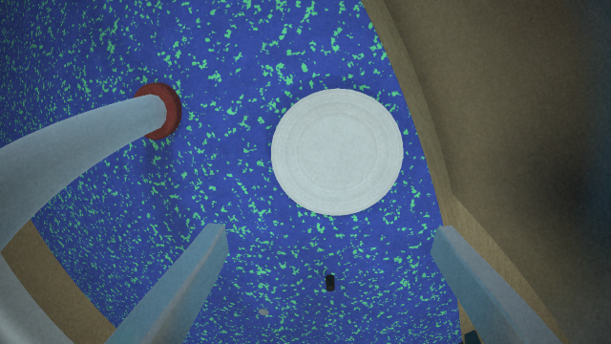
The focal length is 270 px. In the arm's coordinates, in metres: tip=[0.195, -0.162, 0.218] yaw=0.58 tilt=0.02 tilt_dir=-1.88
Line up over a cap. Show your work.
Cap: pixel (329, 283)
Going straight down, the gripper lands at: (323, 123)
Gap right in the picture ~ 0.020 m
Gap up in the picture ~ -0.280 m
Picture right, in the arm's axes = (cos(yaw), sin(yaw)) = (cos(0.58), sin(0.58)) = (0.836, 0.548)
Picture up, in the arm's axes = (-sin(yaw), cos(yaw)) = (-0.548, 0.836)
Move = gap right * picture right + gap up * picture up = 0.020 * (0.836, 0.548) + (-0.280) * (-0.548, 0.836) = (0.170, -0.223) m
New position = tip + move = (0.195, -0.162) + (0.170, -0.223) = (0.365, -0.385) m
Length of the move = sqrt(0.170**2 + (-0.223)**2) = 0.280 m
Lined up already (within 0.02 m)? 0.280 >= 0.02, so no
